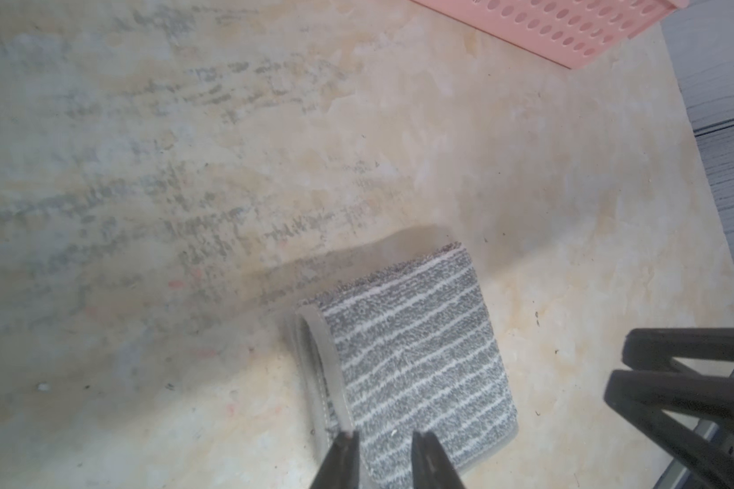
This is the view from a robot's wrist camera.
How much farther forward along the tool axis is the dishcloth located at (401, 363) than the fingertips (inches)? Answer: 2.3 in.
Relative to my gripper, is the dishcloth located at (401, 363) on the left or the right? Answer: Right.
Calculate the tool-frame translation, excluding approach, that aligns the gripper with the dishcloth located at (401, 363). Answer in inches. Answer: Right 0.6 in, then down 1.1 in.
